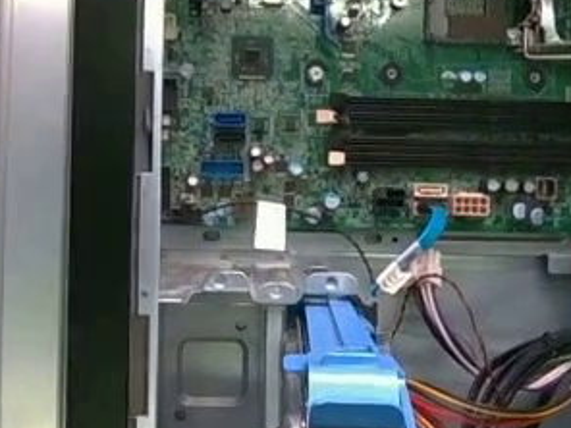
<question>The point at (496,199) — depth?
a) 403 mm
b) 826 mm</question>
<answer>a</answer>
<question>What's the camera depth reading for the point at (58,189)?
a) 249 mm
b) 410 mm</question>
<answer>b</answer>
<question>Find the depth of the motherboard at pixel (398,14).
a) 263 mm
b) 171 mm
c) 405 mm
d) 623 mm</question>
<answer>c</answer>
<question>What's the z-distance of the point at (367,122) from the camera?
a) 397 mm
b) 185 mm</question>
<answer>a</answer>
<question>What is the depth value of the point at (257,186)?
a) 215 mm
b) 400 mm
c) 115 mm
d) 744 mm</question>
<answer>b</answer>
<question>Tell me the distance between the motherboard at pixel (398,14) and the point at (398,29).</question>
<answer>8 mm</answer>
